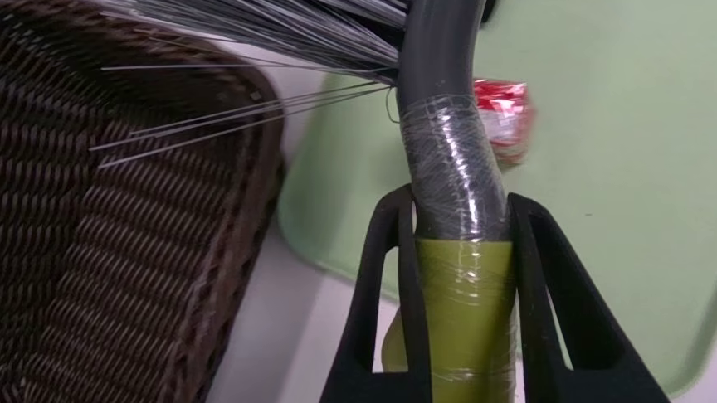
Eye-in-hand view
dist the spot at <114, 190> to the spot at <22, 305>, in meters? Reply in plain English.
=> Straight-line distance, the spot at <114, 190> to the spot at <22, 305>: 0.100 m.
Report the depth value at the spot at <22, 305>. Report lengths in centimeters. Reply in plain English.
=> From where the picture was taken, the spot at <22, 305> is about 39.3 cm away.
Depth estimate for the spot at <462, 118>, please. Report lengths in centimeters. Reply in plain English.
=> From the lens, the spot at <462, 118> is about 11.5 cm away.
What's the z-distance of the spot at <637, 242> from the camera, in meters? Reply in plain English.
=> Along the camera's viewing axis, the spot at <637, 242> is 0.291 m out.
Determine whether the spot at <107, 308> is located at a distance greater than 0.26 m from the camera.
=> Yes.
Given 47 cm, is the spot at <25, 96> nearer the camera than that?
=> Yes.
